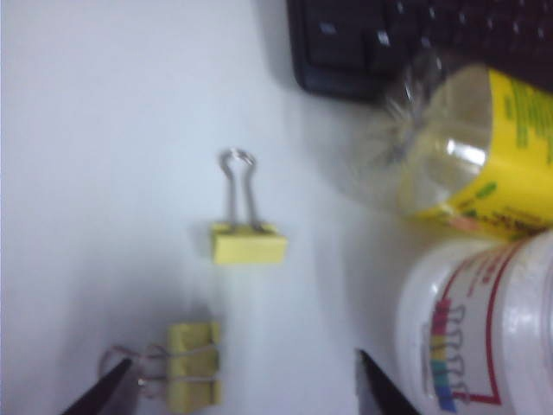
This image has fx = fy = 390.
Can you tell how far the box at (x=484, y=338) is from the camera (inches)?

5.0 inches

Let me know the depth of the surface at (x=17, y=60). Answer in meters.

0.147 meters

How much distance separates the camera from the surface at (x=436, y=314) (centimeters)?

15.2 centimeters

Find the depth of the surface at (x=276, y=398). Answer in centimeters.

13.7 centimeters

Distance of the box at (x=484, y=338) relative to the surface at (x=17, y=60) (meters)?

0.192 meters

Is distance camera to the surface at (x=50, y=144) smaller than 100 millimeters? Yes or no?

no

